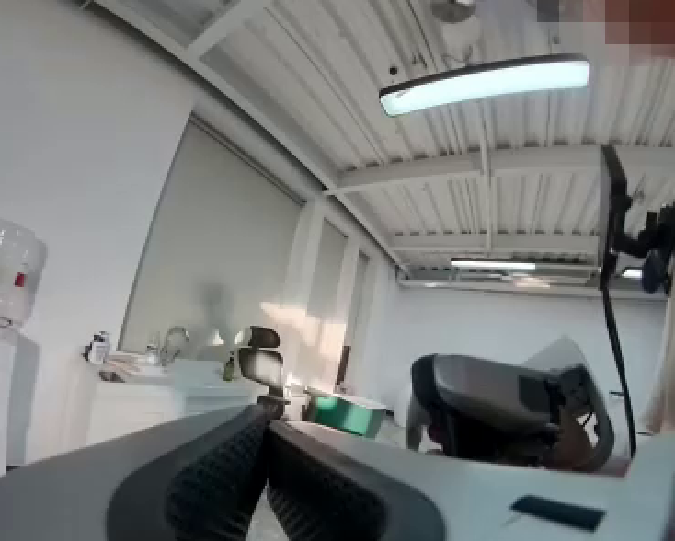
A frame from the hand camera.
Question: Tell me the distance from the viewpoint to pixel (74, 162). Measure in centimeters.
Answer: Its depth is about 96.6 cm.

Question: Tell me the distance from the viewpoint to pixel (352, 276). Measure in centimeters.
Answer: Its depth is about 368.7 cm.

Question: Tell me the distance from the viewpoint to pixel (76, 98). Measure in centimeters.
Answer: Its depth is about 93.2 cm.

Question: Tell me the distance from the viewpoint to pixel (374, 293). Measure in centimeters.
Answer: Its depth is about 431.3 cm.

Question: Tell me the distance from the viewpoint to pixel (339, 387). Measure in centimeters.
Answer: Its depth is about 367.5 cm.

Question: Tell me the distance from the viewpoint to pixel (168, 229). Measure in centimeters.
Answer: Its depth is about 161.8 cm.

